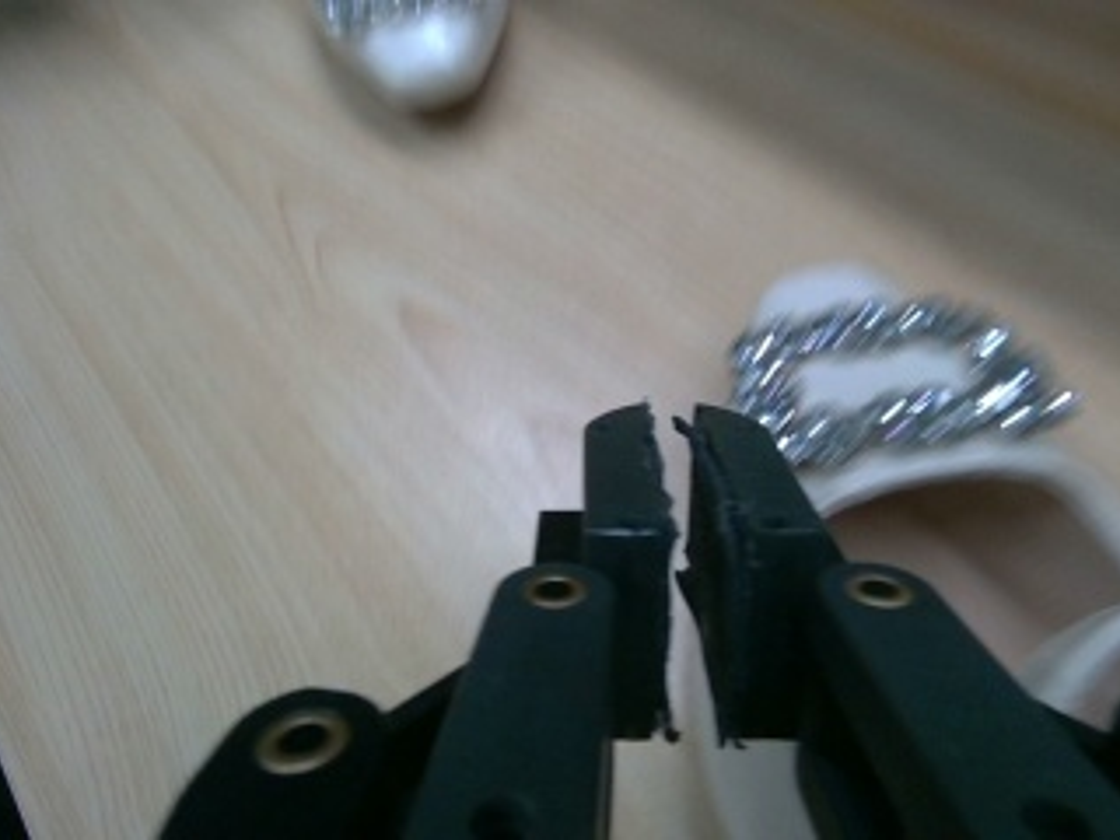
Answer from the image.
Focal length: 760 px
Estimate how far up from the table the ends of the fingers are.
0.062 m
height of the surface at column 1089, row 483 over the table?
0.000 m
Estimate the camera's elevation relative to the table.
0.160 m
